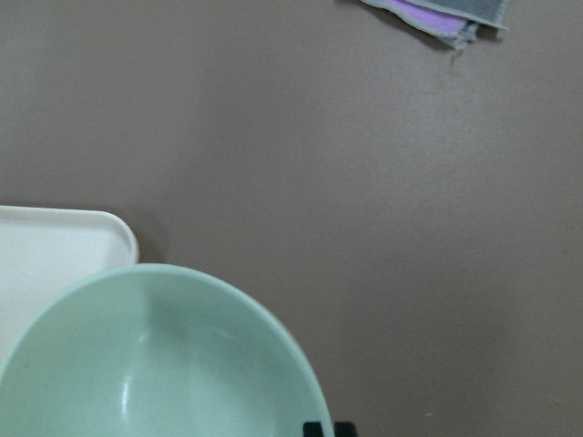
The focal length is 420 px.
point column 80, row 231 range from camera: 31.5 cm
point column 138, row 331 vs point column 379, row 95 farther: point column 379, row 95
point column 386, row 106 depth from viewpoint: 31.1 cm
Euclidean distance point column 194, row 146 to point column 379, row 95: 14.5 cm
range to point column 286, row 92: 32.4 cm
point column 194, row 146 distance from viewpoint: 32.2 cm
